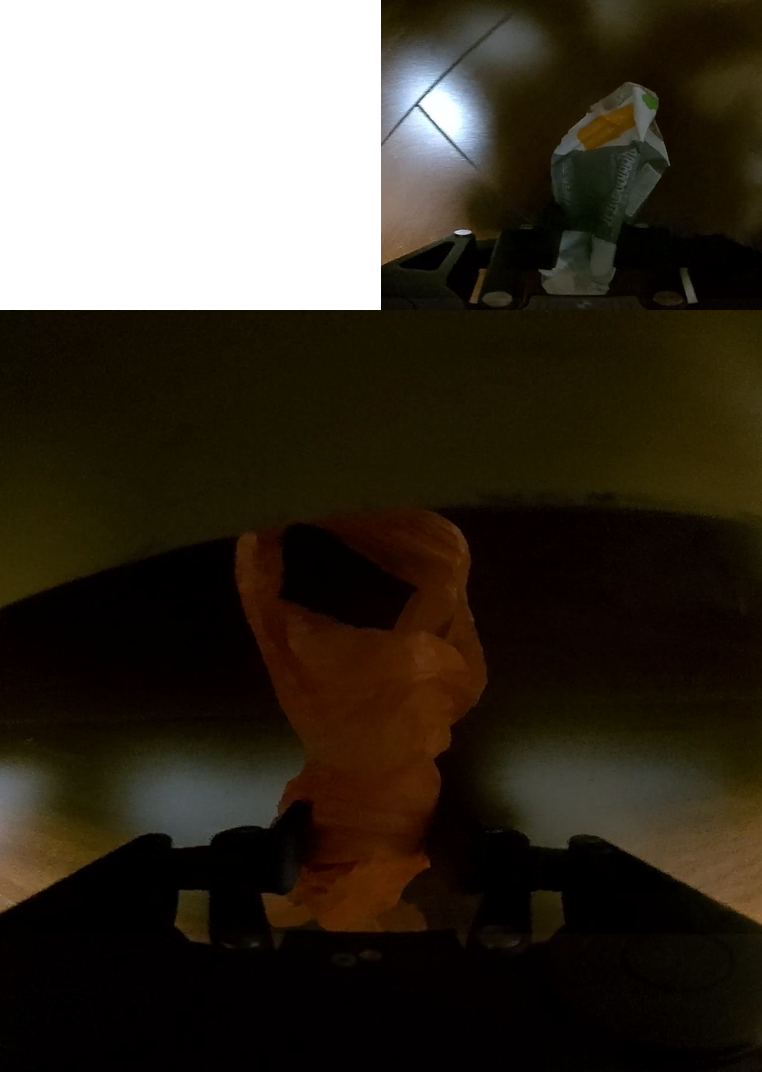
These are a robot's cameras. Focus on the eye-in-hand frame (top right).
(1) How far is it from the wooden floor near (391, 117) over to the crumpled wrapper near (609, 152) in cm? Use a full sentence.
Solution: From the wooden floor near (391, 117) to the crumpled wrapper near (609, 152) it is 11.1 centimeters.
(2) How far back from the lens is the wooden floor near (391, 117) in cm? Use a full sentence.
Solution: The wooden floor near (391, 117) sits 12.6 centimeters from the camera.
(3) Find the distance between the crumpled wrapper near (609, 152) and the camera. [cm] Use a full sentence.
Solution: Seen from the camera, the crumpled wrapper near (609, 152) lies at a depth of 8.9 centimeters.
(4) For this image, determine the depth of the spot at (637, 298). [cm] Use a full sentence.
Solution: The depth of the spot at (637, 298) is 6.2 centimeters.
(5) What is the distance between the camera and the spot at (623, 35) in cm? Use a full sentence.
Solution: Measured from the camera, the spot at (623, 35) is 15.0 centimeters away.
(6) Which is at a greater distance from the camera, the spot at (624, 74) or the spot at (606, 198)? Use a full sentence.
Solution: From the camera's viewpoint, the farther of the spot at (624, 74) and the spot at (606, 198) is the spot at (624, 74).
